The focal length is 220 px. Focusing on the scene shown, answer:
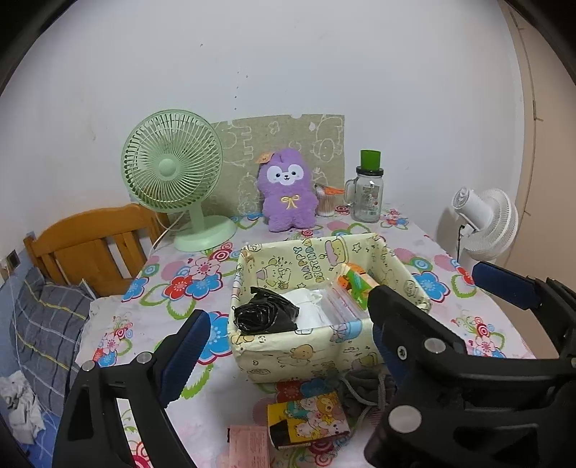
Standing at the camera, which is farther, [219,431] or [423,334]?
[219,431]

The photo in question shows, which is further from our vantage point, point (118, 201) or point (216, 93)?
point (118, 201)

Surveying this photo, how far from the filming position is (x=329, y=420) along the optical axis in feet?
0.54

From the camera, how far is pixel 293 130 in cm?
54.9

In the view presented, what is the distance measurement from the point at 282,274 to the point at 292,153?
383mm

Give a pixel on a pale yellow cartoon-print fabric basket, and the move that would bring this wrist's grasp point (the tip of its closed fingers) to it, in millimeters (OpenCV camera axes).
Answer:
(302, 356), offset (11, 59, 51)

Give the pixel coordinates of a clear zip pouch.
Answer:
(335, 306)

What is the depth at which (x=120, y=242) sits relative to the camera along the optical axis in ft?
1.98

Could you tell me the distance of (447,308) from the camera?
0.944 ft

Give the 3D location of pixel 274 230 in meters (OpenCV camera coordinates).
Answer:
(-0.038, -0.051, 0.540)

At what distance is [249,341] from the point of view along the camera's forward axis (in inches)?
6.60

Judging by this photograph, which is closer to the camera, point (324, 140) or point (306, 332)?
point (306, 332)

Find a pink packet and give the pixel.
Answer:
(248, 446)

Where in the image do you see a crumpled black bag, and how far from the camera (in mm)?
(265, 317), 177 mm

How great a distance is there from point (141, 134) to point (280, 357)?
43.5 centimetres

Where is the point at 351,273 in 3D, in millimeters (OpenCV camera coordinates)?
(82, 29, 290)

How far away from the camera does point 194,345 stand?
90 mm

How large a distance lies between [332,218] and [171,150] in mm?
431

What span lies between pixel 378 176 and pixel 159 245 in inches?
23.69

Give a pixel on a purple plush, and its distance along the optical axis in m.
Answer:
(286, 191), 0.517 m

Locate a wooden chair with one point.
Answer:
(90, 241)

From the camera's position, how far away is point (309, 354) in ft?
0.59

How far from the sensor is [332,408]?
0.17 metres
